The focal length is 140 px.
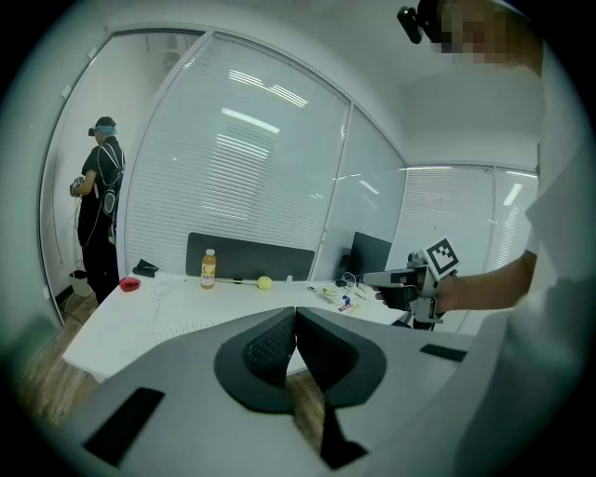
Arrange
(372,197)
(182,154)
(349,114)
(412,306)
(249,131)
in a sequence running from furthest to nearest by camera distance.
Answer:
(372,197) → (349,114) → (249,131) → (182,154) → (412,306)

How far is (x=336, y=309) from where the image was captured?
0.726 metres

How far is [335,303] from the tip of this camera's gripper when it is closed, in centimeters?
79.4

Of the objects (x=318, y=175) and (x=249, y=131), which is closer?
(x=249, y=131)

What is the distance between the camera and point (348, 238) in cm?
115.8

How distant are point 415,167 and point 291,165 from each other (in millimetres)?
1808

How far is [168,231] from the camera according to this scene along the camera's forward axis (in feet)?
1.797

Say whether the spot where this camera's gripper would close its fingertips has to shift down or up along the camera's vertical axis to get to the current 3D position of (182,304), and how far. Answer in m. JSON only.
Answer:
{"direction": "down", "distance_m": 0.204}

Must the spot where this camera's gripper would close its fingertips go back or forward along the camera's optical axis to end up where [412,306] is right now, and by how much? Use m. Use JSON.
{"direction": "forward", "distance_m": 0.100}

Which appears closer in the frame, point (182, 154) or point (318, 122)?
point (182, 154)

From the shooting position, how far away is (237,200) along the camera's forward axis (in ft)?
2.265

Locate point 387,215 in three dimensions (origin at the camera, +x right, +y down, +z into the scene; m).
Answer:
(1.019, -0.265, 1.424)

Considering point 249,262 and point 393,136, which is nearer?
point 249,262

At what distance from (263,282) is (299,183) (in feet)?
2.071

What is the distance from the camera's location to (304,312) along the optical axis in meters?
0.096

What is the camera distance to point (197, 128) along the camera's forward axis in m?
0.507

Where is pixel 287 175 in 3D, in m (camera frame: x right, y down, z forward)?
(-0.062, -0.377, 0.790)

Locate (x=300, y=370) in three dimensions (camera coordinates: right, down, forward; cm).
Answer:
(0.8, 39.8, 33.4)

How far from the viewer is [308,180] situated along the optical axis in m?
0.864

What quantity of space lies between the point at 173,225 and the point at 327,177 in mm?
968

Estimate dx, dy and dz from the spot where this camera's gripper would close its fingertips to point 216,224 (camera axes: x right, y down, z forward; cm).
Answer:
(-42.4, -12.6, 55.2)

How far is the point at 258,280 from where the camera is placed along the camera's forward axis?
0.763 metres

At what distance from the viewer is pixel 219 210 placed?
0.655 metres

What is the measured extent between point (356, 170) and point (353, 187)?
5.93 inches

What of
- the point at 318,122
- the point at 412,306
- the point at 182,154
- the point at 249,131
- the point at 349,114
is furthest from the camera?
the point at 349,114

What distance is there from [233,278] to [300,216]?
21.53 inches

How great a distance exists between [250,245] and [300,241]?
32.4cm
